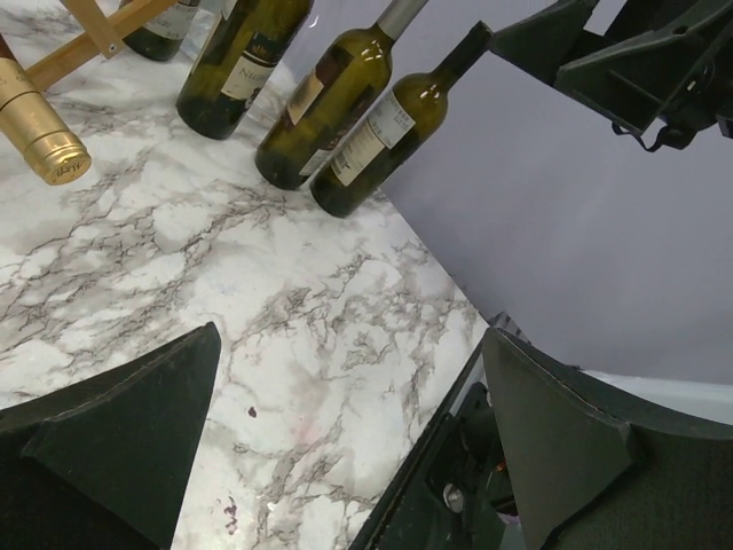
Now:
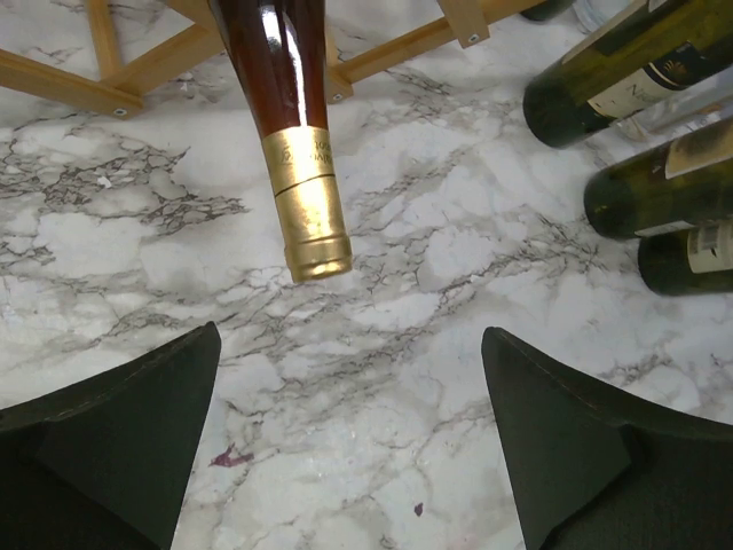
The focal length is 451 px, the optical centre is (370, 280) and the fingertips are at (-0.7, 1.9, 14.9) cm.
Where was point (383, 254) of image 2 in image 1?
[116, 234]
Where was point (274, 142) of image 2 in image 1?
out of view
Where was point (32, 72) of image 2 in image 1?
out of view
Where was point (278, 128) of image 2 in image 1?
out of view
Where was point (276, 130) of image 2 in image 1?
out of view
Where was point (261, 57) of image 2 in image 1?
out of view
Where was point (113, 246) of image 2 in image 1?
out of view
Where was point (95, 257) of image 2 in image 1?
out of view
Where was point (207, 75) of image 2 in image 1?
out of view
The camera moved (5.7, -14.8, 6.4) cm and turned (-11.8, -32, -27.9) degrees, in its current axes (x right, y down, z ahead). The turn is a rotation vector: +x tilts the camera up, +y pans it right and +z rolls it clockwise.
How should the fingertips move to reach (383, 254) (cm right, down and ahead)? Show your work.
Same point in image 1: (116, 234)
Lens distortion: small
Corrected for the turn = (116, 234) rotated by (11.8, 32, 27.9) degrees = (445, 99)
Parallax in y = 99 − 254 = -155 px
Pixels from centre = 99 − 280 = -181 px
Depth = (focal length × move down − pixels from centre × move ahead) / parallax = (451 × (-14.8) − (-181) × 6.4) / (-155) = (-6674.8 − (-1158.4)) / (-155) = -5516.4 / (-155) = 35.6 cm
Right of the camera = (x − centre x) × depth / focal length = (383 − 370) × 35.6 / 451 = 1.0 cm
Down from the camera = (y − centre y) × depth / focal length = (254 − 280) × 35.6 / 451 = -2.1 cm
Offset = (right, down, depth) − fingertips = (1.0, -2.1, 35.6) − (-0.7, 1.9, 14.9) = (1.7, -4.0, 20.7) cm
Would the fingertips close on that exact spot? no
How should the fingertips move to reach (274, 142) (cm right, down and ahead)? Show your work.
Same point in image 1: out of view, so can't triangulate
Depth by eye ≈ 18.4 cm
Right of the camera = (x − centre x) × depth / focal length = (274 − 370) × 18.4 / 451 = -3.9 cm
Down from the camera = (y − centre y) × depth / focal length = (142 − 280) × 18.4 / 451 = -5.6 cm
Offset = (right, down, depth) − fingertips = (-3.9, -5.6, 18.4) − (-0.7, 1.9, 14.9) = (-3.2, -7.5, 3.5) cm
Would the fingertips close on that exact spot? no
